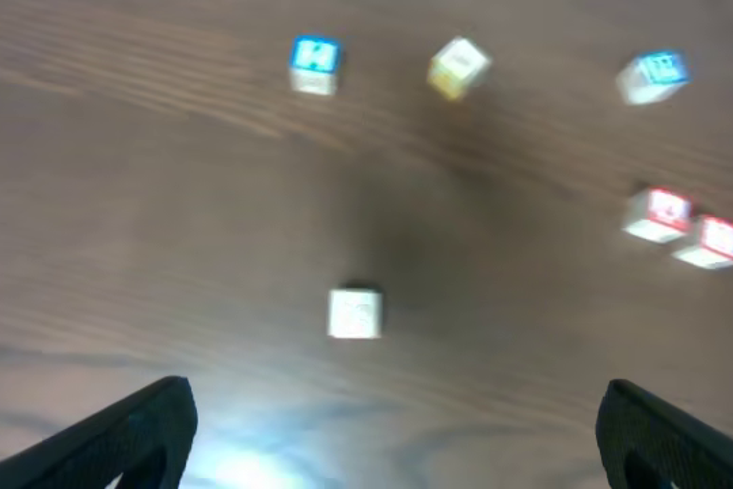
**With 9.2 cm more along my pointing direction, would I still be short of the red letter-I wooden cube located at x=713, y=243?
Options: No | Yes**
Yes

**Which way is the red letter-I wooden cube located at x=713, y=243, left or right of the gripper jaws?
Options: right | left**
right

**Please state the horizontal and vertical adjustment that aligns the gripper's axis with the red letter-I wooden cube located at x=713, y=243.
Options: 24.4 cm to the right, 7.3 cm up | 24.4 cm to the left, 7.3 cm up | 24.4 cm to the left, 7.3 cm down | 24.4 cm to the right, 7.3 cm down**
24.4 cm to the right, 7.3 cm down

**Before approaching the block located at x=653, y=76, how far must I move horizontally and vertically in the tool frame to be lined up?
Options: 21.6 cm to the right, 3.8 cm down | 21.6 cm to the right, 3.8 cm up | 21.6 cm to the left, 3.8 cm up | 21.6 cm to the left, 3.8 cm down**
21.6 cm to the right, 3.8 cm up

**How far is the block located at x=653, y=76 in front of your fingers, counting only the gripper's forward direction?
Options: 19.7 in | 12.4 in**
12.4 in

